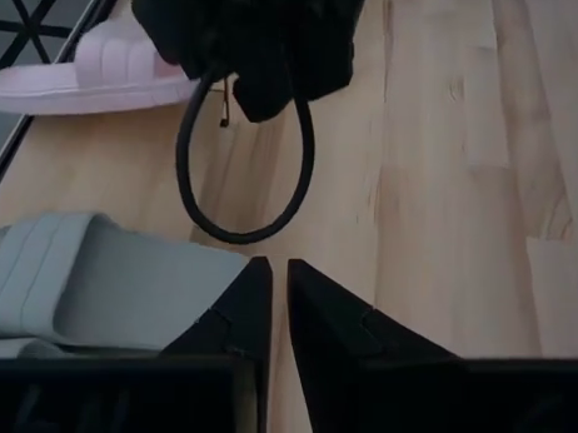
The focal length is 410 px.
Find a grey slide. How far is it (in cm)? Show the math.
Pixel: (61, 278)
Edges: (81, 345), (94, 214)
Span in the image = √((94 − 81)² + (345 − 214)²) = 132 px
Actual span ≈ 9.8 cm
Distance from the camera = focal length × actual span / span in the image = 410 × 9.8 / 132 = 30.4 cm
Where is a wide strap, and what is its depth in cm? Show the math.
Pixel: (23, 284)
Edges: (7, 336), (46, 216)
Span in the image = √((46 − 7)² + (336 − 216)²) = 126 px
Actual span ≈ 8.8 cm
Distance from the camera = focal length × actual span / span in the image = 410 × 8.8 / 126 = 28.6 cm
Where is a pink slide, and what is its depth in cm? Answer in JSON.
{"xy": [118, 78], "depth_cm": 37.4}
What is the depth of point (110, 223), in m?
0.329
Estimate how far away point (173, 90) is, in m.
0.374
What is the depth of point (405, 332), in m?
0.067
